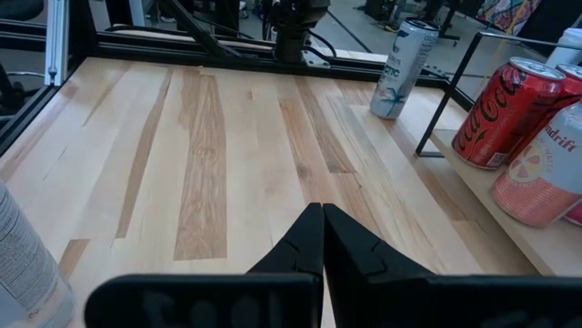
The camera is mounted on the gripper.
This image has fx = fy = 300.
Q: What distance separates the point at [346, 93] from the camera, in m? Round it.
A: About 0.57m
Q: What distance separates the point at [16, 115] from the camera, in m? Round it.
A: About 0.36m
Q: What distance separates the point at [447, 281] from the camera, in m? Round it.
A: About 0.04m
Q: What distance separates the point at [21, 229] from the camera, in m? Round it.
A: About 0.15m
Q: What distance separates the point at [116, 236] from the camera, in m? Round it.
A: About 0.26m
